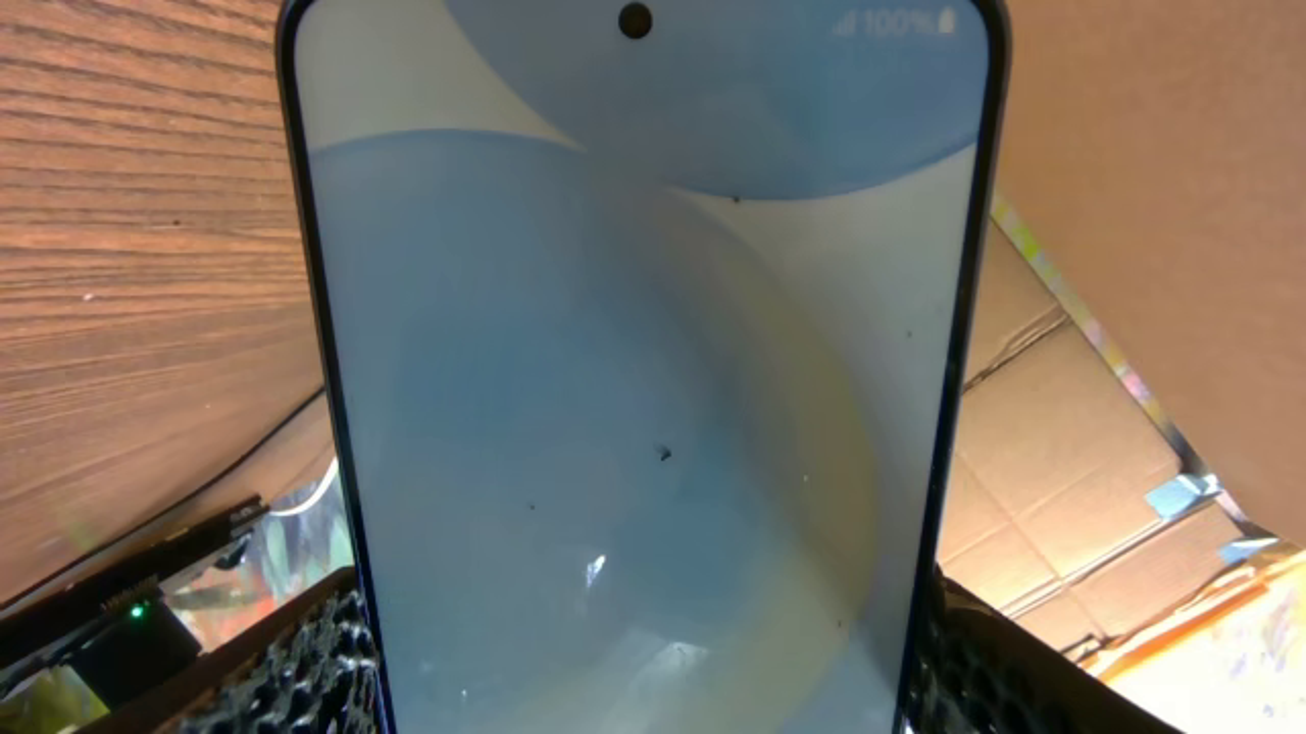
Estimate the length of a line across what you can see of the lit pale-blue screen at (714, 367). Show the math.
True size ≈ 7.2 cm
Endpoints: (325, 367), (964, 367)
Apparent size = 964 - 325 = 639 px
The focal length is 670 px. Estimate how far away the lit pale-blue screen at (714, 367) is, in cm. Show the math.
Distance = focal length × true size / apparent size = 670 × 7.2 / 639 = 7.5 cm
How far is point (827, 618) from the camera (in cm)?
8.4
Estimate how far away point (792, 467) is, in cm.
7.8
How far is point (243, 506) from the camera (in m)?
0.60
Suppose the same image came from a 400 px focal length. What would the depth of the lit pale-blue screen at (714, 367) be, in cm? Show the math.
Distance = focal length × true size / apparent size = 400 × 7.2 / 639 = 4.5 cm
